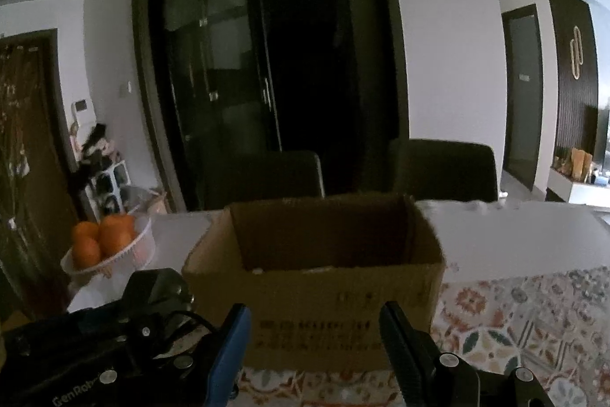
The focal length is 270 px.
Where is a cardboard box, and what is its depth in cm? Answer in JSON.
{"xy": [291, 289], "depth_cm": 21.7}
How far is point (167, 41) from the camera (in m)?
1.194
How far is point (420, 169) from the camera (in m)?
0.760
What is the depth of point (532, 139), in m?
2.140
